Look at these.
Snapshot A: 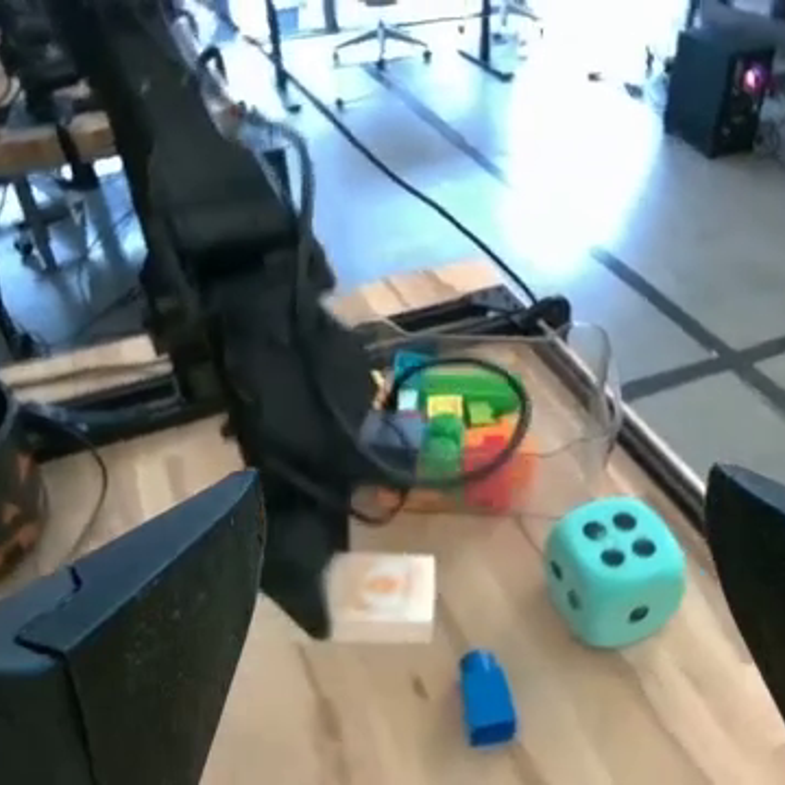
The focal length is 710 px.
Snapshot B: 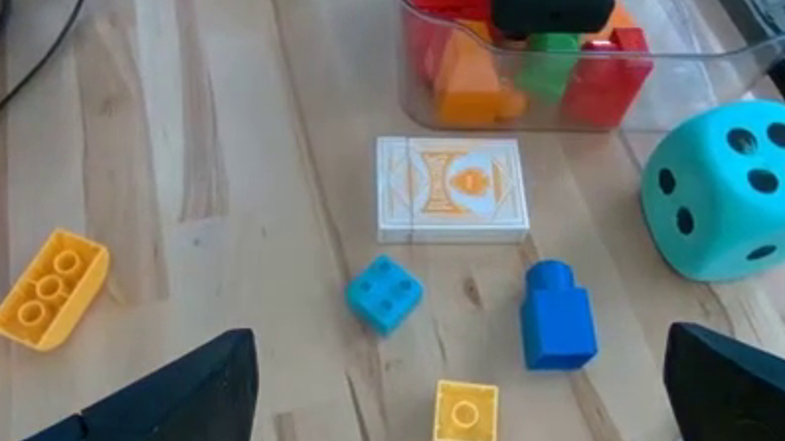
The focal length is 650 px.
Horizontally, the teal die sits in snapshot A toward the right.
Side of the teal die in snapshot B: right.
